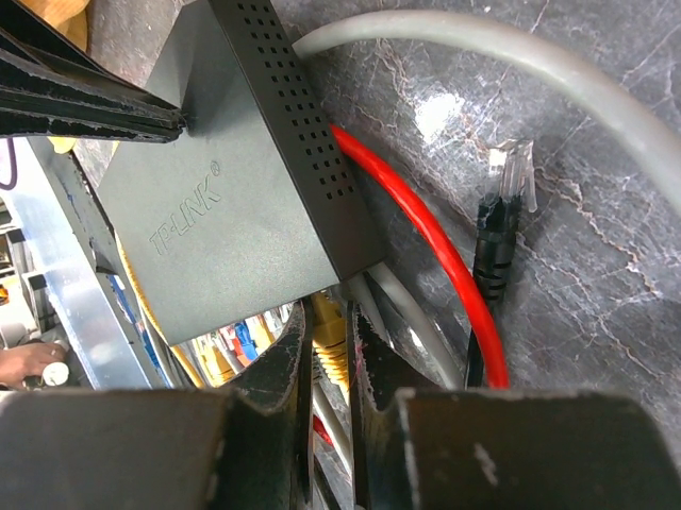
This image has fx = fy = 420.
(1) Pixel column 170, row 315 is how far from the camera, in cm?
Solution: 21.4
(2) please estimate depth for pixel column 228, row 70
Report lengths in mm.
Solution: 126
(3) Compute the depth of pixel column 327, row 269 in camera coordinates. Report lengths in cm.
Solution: 12.4
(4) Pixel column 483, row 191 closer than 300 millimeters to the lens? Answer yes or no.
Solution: yes
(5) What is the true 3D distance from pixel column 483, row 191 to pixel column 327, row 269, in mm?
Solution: 50
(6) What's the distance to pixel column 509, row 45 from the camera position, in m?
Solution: 0.094
